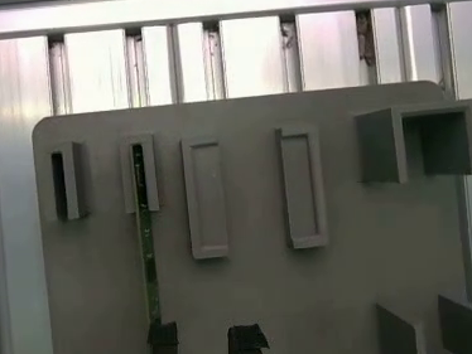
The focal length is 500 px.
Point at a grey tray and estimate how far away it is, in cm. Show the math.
Position in the image: (352, 286)
Edges: (49, 292), (462, 247)
Apparent size = √((462 − 49)² + (292 − 247)²) = 415 px
Actual size ≈ 20.7 cm
Depth = focal length × actual size ÷ apparent size = 500 × 20.7 ÷ 415 = 24.9 cm
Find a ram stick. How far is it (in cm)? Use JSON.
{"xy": [147, 248], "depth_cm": 23.7}
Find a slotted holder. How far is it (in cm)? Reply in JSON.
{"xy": [139, 175], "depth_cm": 22.6}
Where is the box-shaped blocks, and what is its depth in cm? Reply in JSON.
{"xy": [419, 140], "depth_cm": 25.0}
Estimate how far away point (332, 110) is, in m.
0.249
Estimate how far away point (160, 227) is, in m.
0.245
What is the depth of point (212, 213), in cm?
23.8
